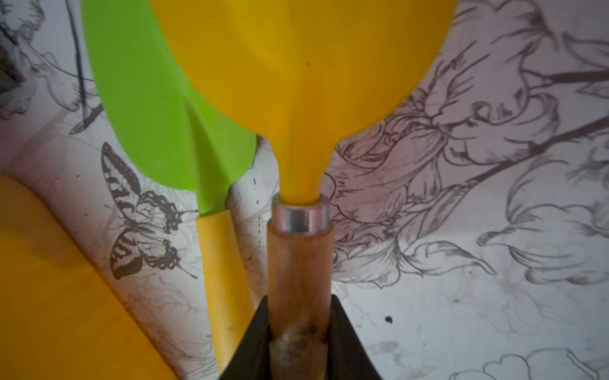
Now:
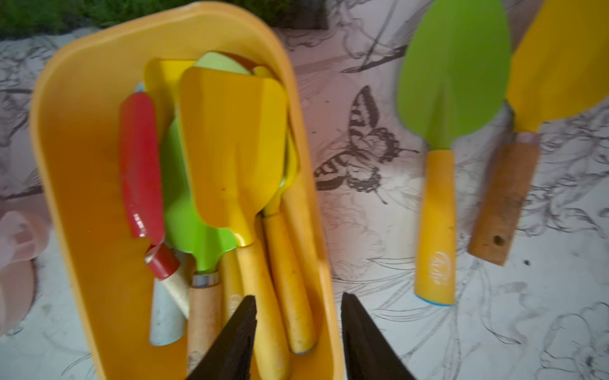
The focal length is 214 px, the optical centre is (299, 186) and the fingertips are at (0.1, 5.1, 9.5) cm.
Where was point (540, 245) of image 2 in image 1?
[400, 297]
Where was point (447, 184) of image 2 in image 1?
[219, 270]
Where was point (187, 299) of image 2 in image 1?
out of view
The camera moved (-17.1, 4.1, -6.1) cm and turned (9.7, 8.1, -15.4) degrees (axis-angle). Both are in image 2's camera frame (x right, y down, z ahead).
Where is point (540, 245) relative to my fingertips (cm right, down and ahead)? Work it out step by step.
In image 1: (400, 297)
Lens distortion: small
Without the rotation = (400, 297) rotated by (-9.7, -8.1, 15.4) degrees = (335, 362)
Disparity in x = 335 - 540 = -205 px
Pixels from centre = 335 - 299 = 36 px
Depth = (focal length * move right - pixels from centre * move ahead) / disparity = (214 * (-17.1) - 36 * (-6.1)) / (-205) = (-3659.4 - (-219.6)) / (-205) = -3439.8 / (-205) = 16.8 cm
Right of the camera ~ 18.9 cm
Down from the camera ~ 4.4 cm
Offset = (right, down, depth) - fingertips = (18.9, 4.4, 16.8) - (0.1, 5.1, 9.5) = (18.8, -0.7, 7.3) cm
Is that point where the fingertips would close? no
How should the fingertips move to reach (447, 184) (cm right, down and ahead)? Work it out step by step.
In image 1: (219, 270)
Lens distortion: small
Without the rotation = (219, 270) rotated by (-9.7, -8.1, 15.4) degrees = (146, 290)
Disparity in x = 146 - 447 = -301 px
Pixels from centre = 146 - 299 = -153 px
Depth = (focal length * move right - pixels from centre * move ahead) / disparity = (214 * (-17.1) - (-153) * (-6.1)) / (-301) = (-3659.4 - 933.3) / (-301) = -4592.7 / (-301) = 15.3 cm
Right of the camera = (x - centre x) * depth / focal length = (447 - 299) * 15.3 / 214 = 10.6 cm
Down from the camera = (y - centre y) * depth / focal length = (184 - 186) * 15.3 / 214 = -0.1 cm
Offset = (right, down, depth) - fingertips = (10.6, -0.1, 15.3) - (0.1, 5.1, 9.5) = (10.5, -5.2, 5.8) cm
Is that point where the fingertips would close? no
